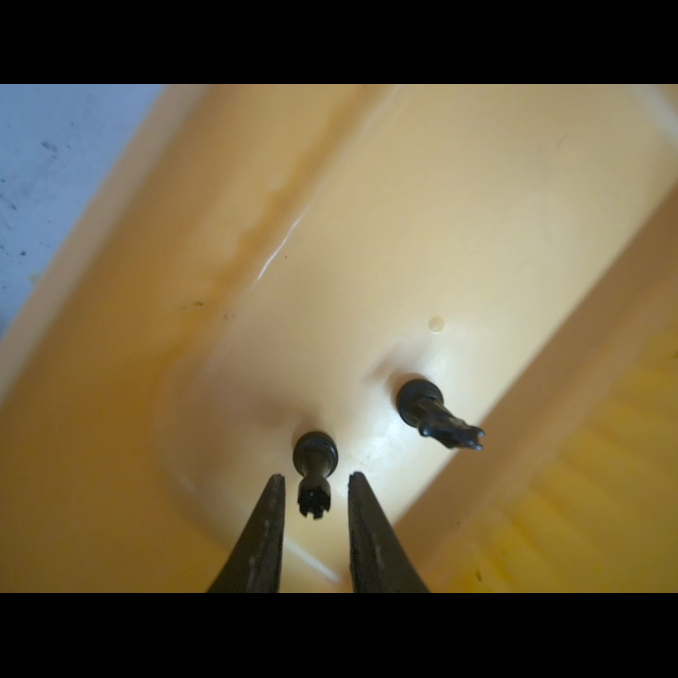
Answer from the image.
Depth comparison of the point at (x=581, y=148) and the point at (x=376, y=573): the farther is the point at (x=581, y=148).
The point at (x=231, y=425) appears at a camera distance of 11.2 cm.
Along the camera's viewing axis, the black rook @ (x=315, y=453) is 11.2 cm out.
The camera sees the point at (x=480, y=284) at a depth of 12.2 cm.
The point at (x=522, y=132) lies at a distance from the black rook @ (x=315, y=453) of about 14.5 cm.
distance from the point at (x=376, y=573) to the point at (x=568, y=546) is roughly 8.7 cm
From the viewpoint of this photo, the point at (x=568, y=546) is 11.0 cm away.
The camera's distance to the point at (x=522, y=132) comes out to 11.8 cm.
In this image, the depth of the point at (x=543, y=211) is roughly 12.3 cm.
